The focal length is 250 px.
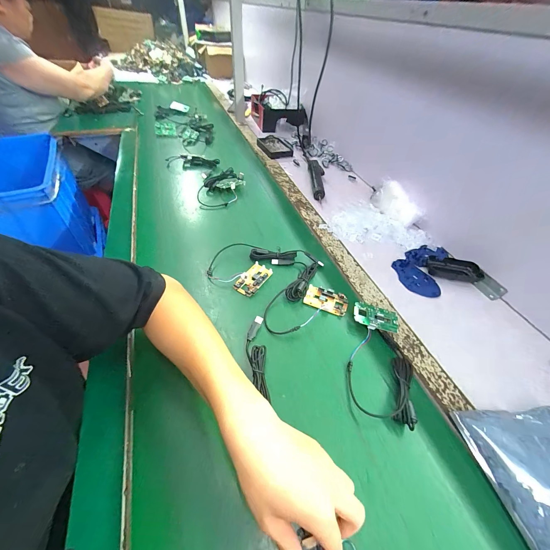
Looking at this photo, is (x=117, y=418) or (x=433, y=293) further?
(x=433, y=293)

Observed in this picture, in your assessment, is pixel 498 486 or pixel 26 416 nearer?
pixel 26 416

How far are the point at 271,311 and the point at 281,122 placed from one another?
1002mm

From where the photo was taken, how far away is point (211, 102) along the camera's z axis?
1.682 meters

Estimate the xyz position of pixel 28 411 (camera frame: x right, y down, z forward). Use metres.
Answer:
(-0.217, 0.120, 0.216)

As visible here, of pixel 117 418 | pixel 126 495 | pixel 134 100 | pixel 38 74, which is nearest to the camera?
pixel 126 495

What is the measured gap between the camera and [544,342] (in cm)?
45.9

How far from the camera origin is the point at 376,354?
0.403m

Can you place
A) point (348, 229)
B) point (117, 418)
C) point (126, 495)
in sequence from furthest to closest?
1. point (348, 229)
2. point (117, 418)
3. point (126, 495)

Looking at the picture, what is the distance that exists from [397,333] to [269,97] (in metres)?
1.224

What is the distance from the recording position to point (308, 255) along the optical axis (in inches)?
20.78

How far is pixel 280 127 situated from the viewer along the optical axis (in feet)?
3.663

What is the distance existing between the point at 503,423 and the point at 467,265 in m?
0.343

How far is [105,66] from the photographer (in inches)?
53.39

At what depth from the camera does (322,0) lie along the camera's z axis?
1.048m

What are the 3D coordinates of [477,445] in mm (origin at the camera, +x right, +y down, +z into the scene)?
(265, 223, 322)

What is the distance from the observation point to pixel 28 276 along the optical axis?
0.210 meters

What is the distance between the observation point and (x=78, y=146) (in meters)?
1.115

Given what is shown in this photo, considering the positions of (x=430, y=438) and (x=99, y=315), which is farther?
(x=430, y=438)

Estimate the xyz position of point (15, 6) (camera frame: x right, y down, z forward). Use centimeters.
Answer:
(-109.8, -113.5, 103.9)

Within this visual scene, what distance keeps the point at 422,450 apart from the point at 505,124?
0.933 m

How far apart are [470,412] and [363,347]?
159mm

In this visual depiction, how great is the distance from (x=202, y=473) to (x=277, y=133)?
4.031 feet
